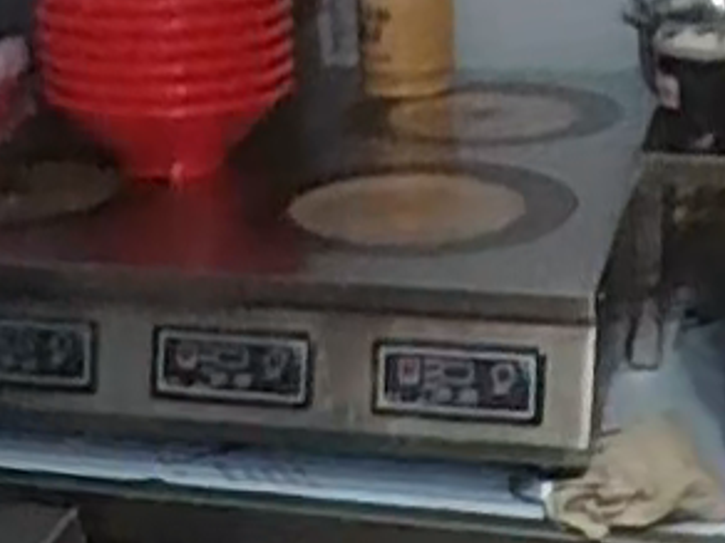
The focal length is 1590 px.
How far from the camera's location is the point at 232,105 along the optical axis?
139.3 centimetres

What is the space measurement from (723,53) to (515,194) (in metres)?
0.22

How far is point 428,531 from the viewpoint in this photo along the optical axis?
1.20m

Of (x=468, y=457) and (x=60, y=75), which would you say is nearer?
(x=468, y=457)

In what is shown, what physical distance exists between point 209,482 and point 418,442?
17.6 centimetres

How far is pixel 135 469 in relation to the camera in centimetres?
127.2

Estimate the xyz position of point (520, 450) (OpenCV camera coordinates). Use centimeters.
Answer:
(11.9, 13.5, 119.1)

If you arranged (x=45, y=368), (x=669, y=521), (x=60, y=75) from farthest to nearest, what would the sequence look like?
1. (x=60, y=75)
2. (x=45, y=368)
3. (x=669, y=521)

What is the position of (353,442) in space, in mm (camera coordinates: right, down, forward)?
(-7, 131, 1220)

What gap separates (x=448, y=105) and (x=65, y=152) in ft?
1.52

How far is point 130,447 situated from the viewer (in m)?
1.27

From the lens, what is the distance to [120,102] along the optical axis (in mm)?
1409

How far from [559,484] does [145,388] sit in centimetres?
33.3

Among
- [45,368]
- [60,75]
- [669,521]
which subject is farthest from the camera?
[60,75]

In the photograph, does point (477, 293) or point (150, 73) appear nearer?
point (477, 293)

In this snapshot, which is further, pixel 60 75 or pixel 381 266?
pixel 60 75

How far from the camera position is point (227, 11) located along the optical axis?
1364mm

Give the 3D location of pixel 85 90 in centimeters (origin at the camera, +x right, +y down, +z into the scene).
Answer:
(-23.9, -15.7, 140.9)

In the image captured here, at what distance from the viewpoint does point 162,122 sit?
4.620 feet

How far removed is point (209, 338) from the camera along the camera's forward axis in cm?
124.2

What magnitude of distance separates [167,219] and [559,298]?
12.31 inches

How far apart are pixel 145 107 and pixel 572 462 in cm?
48.5

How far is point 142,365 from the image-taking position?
1.26 meters
